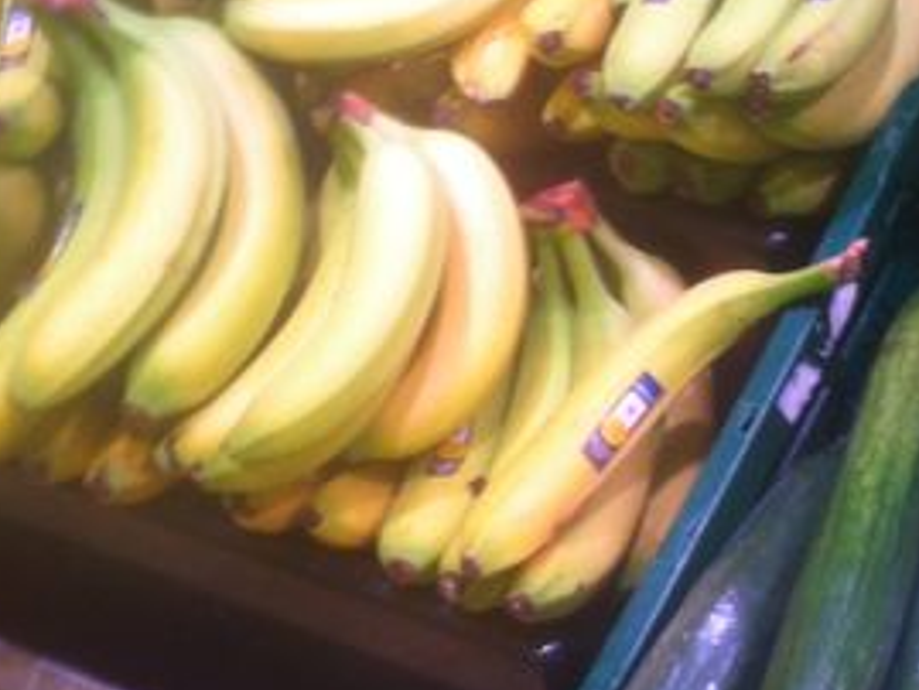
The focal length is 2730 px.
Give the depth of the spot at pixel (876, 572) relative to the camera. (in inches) 41.3
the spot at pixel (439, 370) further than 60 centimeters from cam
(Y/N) Y
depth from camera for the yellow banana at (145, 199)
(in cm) 115.4
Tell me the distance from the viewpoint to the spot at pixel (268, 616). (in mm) 1180
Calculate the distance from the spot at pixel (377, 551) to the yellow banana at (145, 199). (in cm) 17.9
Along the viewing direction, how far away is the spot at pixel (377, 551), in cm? 117.1
